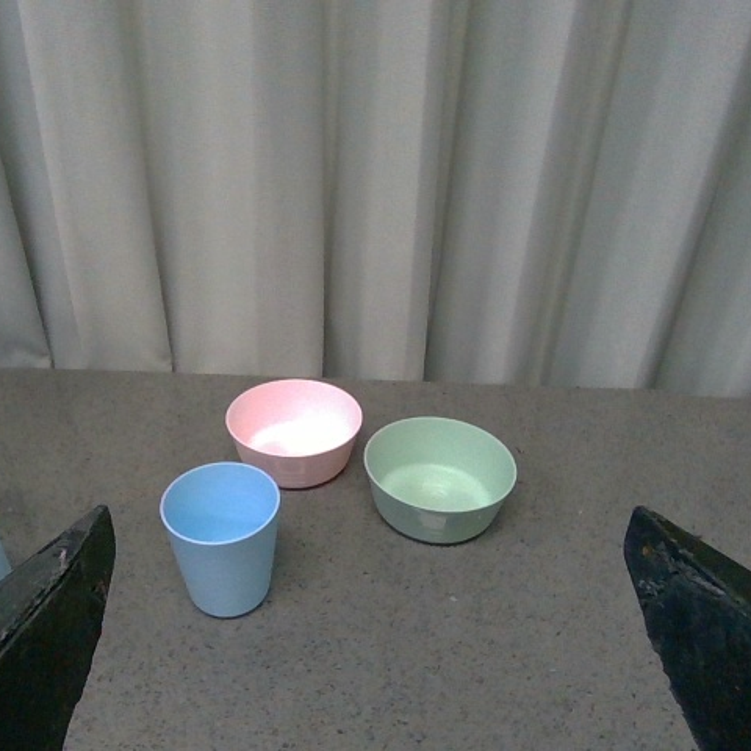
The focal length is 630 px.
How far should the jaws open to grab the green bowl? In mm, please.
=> Looks like 117 mm.
